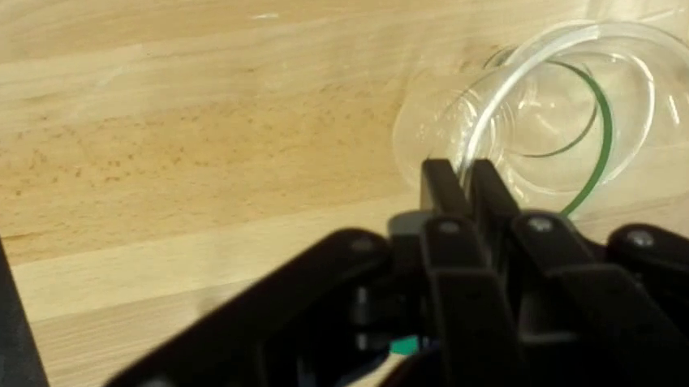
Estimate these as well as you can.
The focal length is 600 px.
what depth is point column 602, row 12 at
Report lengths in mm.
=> about 395 mm
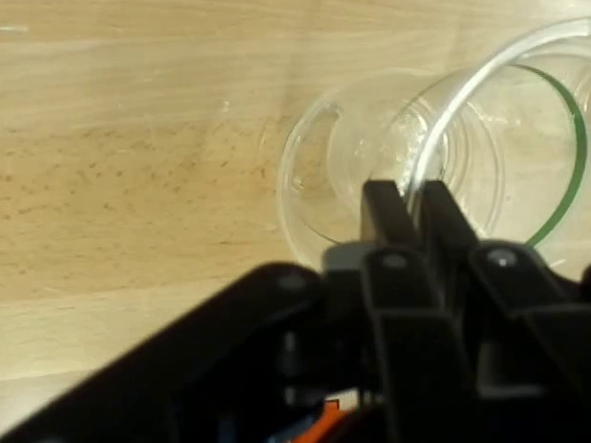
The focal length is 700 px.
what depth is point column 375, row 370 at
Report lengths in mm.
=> about 93 mm
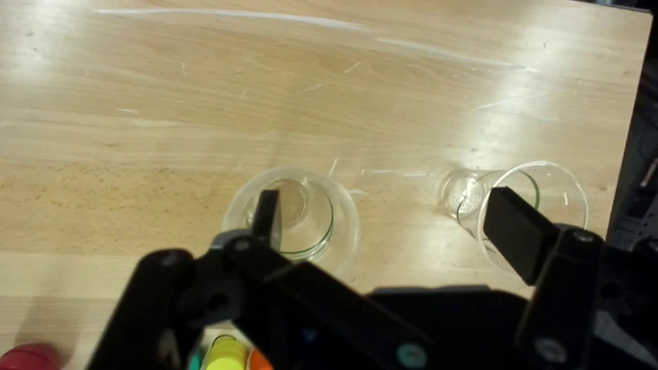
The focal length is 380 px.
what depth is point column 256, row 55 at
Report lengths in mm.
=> about 349 mm
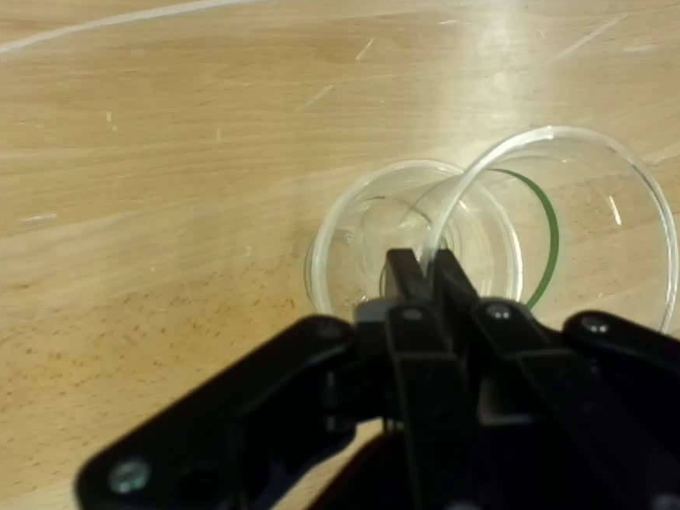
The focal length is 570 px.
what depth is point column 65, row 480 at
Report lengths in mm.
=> about 287 mm
